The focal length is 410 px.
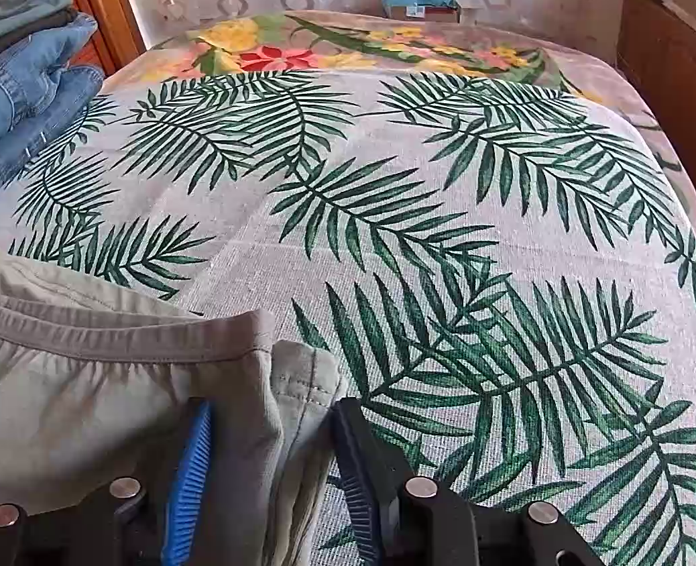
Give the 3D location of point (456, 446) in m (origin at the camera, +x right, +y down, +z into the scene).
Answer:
(0.037, 0.051, 0.124)

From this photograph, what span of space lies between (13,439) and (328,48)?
113.7 centimetres

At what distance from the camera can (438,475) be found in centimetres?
11.8

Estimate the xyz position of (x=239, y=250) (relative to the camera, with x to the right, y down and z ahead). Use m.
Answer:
(-0.048, -0.015, 0.182)

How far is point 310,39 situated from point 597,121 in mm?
1004

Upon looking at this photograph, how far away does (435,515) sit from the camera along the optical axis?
2.68 inches

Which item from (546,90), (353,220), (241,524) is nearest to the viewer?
(241,524)

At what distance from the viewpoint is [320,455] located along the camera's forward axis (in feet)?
0.362

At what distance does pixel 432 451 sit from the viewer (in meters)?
0.123

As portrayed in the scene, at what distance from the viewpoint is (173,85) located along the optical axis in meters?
0.316

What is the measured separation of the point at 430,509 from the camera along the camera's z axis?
0.070m

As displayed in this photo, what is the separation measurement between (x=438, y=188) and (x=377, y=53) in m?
0.933

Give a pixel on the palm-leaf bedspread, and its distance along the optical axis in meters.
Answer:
(477, 224), 0.188 meters

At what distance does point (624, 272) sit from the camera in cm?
16.9

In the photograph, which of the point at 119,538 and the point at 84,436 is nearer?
the point at 119,538

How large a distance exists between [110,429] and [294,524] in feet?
0.228

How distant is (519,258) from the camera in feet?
0.573

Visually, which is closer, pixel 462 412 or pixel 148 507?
pixel 148 507
